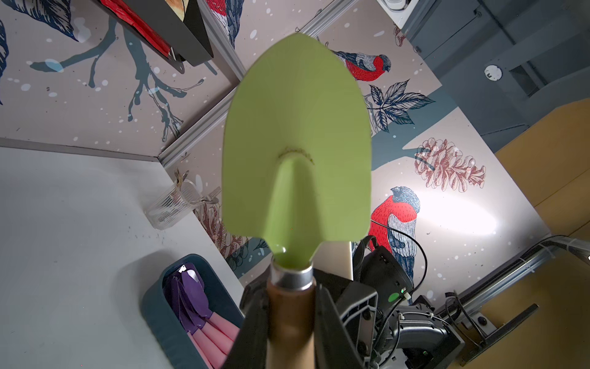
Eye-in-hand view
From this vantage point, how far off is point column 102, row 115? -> 0.515 metres from the camera.
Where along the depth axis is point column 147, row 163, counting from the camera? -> Roughly 0.676 metres.
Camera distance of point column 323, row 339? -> 0.067 metres, roughly.
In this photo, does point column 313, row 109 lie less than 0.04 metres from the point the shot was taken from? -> Nope
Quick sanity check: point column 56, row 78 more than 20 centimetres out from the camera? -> Yep
